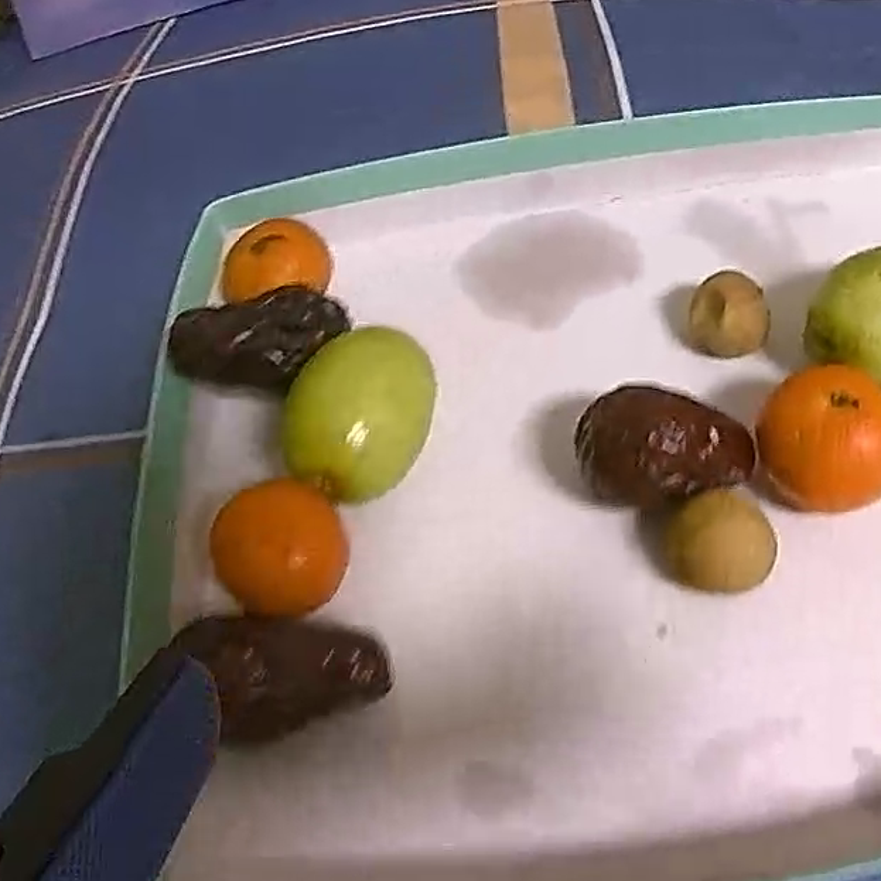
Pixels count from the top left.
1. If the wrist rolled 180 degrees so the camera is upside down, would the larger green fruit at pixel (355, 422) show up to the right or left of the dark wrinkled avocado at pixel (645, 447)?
Right
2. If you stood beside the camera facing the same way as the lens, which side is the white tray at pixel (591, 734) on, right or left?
Right
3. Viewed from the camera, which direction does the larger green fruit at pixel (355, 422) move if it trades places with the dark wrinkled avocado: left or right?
Right
